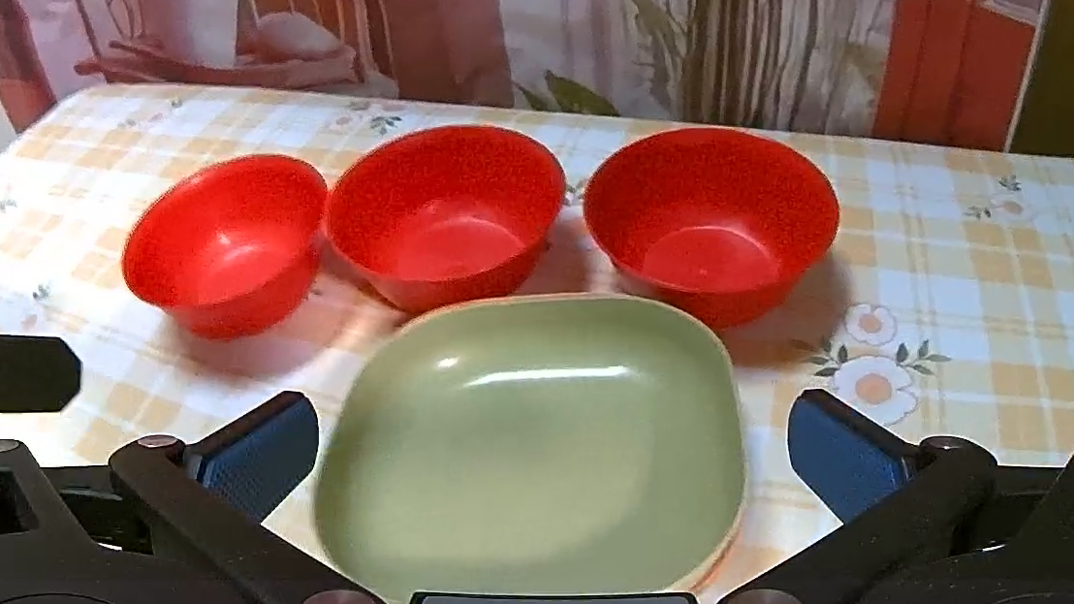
Question: I'm curious how wide the smaller bowl at (444, 215) is. Use centimetres. A rough figure will do. Use a full sentence.
Answer: Edge to edge, the smaller bowl at (444, 215) spans 12 cm.

Question: Next: the larger bowl at (525, 443) or the red bowl at (719, 219), which is closer to the camera? Use a full sentence.
Answer: Comparing how far the larger bowl at (525, 443) and the red bowl at (719, 219) are from the camera, the nearer is the larger bowl.

